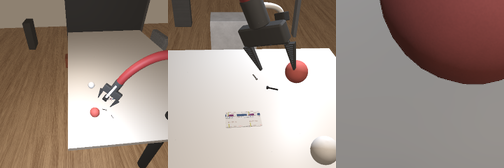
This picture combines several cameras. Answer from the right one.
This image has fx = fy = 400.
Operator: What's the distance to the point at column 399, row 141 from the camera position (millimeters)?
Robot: 182 millimeters
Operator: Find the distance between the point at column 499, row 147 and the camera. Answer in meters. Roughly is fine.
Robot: 0.19 meters
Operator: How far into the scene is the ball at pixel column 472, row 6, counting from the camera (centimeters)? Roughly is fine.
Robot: 12 centimeters
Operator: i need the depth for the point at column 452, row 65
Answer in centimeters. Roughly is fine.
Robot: 13 centimeters
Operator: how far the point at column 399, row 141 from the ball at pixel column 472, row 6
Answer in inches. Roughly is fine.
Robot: 3 inches
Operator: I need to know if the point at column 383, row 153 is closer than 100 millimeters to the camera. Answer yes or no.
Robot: No
